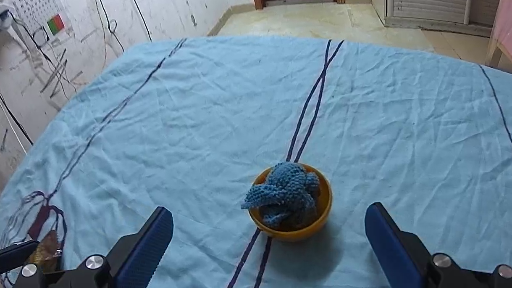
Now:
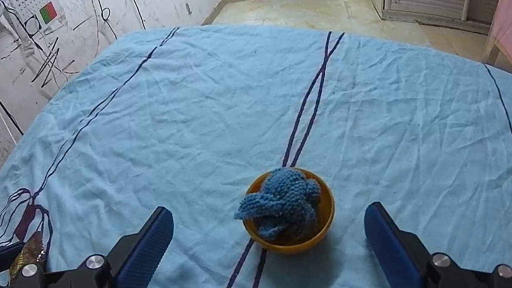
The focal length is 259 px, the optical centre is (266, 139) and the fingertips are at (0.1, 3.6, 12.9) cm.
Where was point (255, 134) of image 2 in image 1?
[260, 136]
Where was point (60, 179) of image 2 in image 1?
[74, 181]
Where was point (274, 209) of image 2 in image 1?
[276, 198]
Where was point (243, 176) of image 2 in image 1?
[249, 174]
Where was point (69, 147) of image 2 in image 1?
[83, 151]
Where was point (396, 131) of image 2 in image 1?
[391, 129]
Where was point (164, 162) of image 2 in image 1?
[175, 163]
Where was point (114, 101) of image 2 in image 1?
[126, 109]
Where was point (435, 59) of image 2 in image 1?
[430, 62]
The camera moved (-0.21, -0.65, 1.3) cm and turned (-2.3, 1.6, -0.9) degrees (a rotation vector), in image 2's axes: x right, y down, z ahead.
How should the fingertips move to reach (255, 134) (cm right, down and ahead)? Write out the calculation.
Same point in image 1: (260, 136)
Lens distortion: small
Corrected for the turn = (260, 136) rotated by (2.3, -1.6, 0.9) degrees = (253, 125)
Disparity in y = 125 - 134 = -9 px, too small to triangulate
Estimated depth ≈ 17.2 cm
Right of the camera = (x - centre x) × depth / focal length = (255 - 266) × 17.2 / 259 = -0.7 cm
Down from the camera = (y - centre y) × depth / focal length = (134 - 139) × 17.2 / 259 = -0.3 cm
From the fingertips = (right, down, depth) - fingertips = (-0.7, -0.3, 17.2) - (0.1, 3.6, 12.9) = (-0.8, -3.9, 4.3) cm
Between the fingers? no
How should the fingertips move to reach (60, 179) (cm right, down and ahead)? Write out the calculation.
Same point in image 1: (74, 181)
Lens distortion: too large to triangulate
Estimated depth ≈ 17.0 cm
Right of the camera ≈ -17.9 cm
Down from the camera ≈ 3.5 cm
From the fingertips = (right, down, depth) - fingertips = (-17.9, 3.5, 17.0) - (0.1, 3.6, 12.9) = (-18.0, -0.1, 4.1) cm
Between the fingers? no
